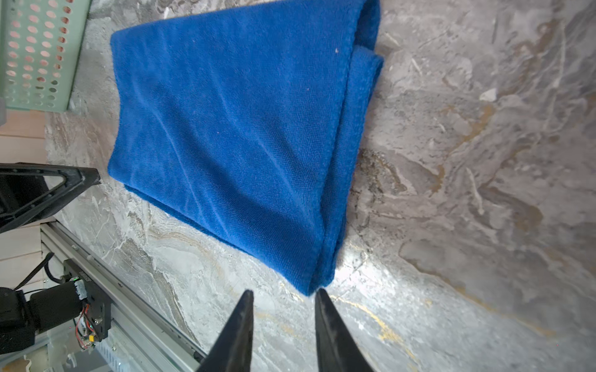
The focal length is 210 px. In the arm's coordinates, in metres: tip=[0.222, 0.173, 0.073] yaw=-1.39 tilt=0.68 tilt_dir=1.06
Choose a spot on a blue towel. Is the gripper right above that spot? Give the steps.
Blue towel: pixel (245, 87)
Spot straight below the gripper: (318, 264)
Gap right in the picture ~ -0.054 m
Gap up in the picture ~ 0.111 m
Picture right, in the arm's axes = (cos(yaw), sin(yaw)) = (cos(-1.39), sin(-1.39)) = (0.180, -0.984)
Picture up, in the arm's axes = (-sin(yaw), cos(yaw)) = (0.984, 0.180)
Move = gap right * picture right + gap up * picture up = -0.054 * (0.180, -0.984) + 0.111 * (0.984, 0.180) = (0.100, 0.073) m
New position = tip + move = (0.222, 0.173) + (0.100, 0.073) = (0.322, 0.246) m
Length of the move = sqrt(0.100**2 + 0.073**2) = 0.124 m
Lined up (within 0.02 m)? 0.124 >= 0.02, so no
